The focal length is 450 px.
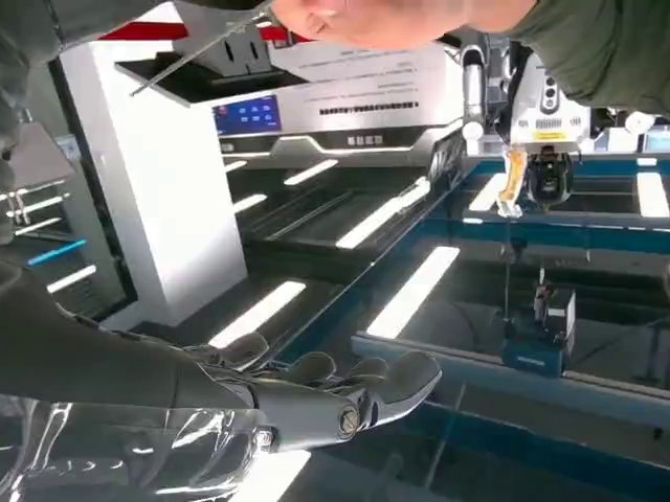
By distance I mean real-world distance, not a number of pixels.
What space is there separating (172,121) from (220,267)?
4.734 ft

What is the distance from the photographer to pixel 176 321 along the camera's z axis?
13.257 ft

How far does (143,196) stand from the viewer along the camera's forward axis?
142.28 inches

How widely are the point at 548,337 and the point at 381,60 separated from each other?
25.605ft

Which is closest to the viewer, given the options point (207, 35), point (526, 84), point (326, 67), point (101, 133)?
point (207, 35)

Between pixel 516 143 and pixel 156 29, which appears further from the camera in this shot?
pixel 516 143

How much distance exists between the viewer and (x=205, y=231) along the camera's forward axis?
4.23 m

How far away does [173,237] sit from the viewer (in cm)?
390.0

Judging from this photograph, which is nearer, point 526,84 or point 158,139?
point 526,84

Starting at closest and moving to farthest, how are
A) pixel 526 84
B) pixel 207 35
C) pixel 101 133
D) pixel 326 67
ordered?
pixel 207 35
pixel 526 84
pixel 101 133
pixel 326 67

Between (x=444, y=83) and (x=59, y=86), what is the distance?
695.0 cm

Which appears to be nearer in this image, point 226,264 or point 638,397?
point 638,397

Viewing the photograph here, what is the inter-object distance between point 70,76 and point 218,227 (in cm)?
172.2

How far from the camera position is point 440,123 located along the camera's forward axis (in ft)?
29.57

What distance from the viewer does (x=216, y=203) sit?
429.0 cm

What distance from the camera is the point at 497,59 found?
1851 mm

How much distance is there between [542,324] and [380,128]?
7.84 metres

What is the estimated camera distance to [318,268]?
193.90 inches

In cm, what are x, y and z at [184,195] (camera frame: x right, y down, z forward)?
(-132.9, -49.5, 395.4)

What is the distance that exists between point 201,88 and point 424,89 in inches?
330.05

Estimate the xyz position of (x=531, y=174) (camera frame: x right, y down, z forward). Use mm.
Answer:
(870, -342, 2039)

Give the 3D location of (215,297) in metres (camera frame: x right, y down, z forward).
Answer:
(-1.181, 0.458, 4.410)

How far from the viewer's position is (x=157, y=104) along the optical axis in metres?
3.62
